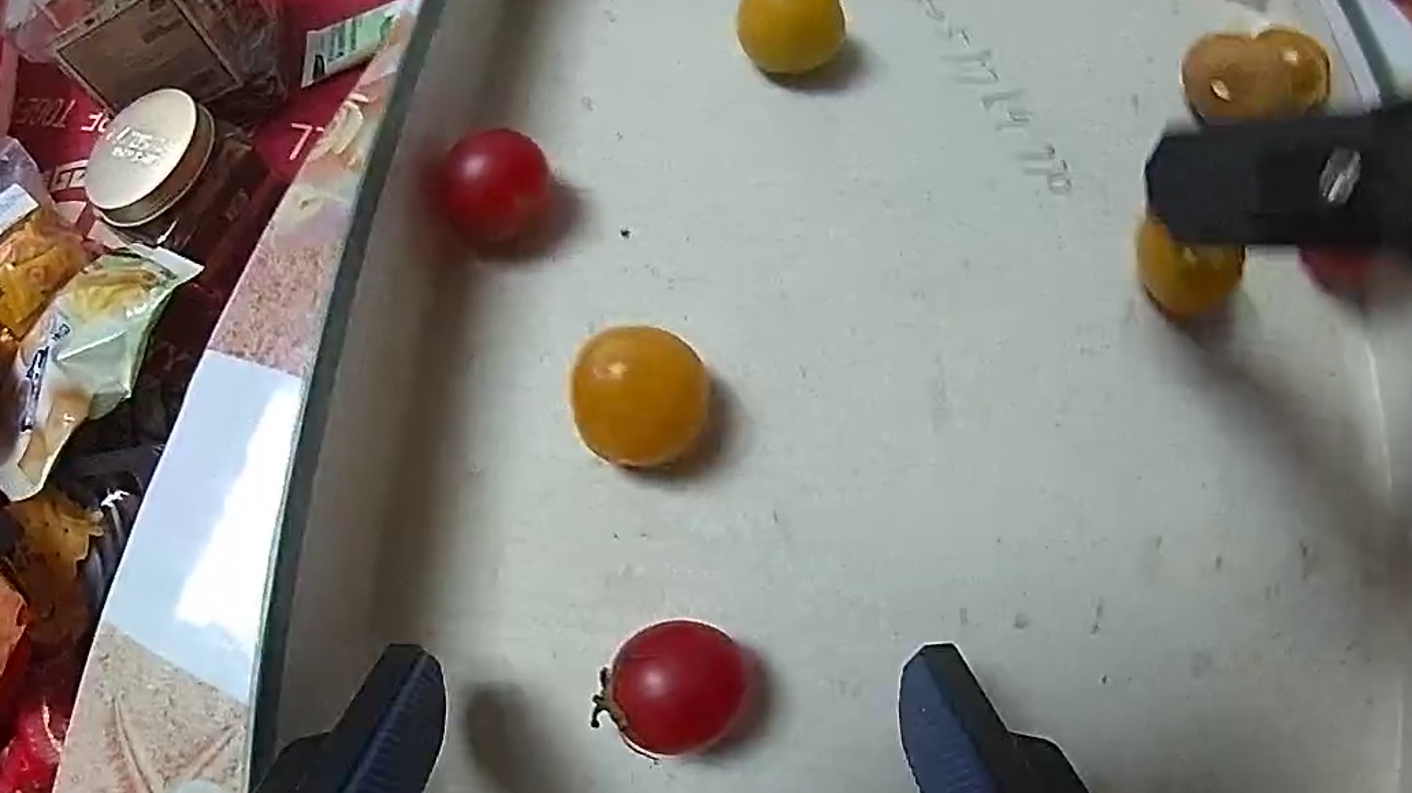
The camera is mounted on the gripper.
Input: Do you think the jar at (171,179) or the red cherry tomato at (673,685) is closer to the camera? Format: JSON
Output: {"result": "red cherry tomato"}
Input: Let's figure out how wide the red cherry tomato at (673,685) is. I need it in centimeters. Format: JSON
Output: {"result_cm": 2.0}
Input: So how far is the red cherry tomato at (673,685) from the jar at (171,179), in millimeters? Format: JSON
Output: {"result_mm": 356}
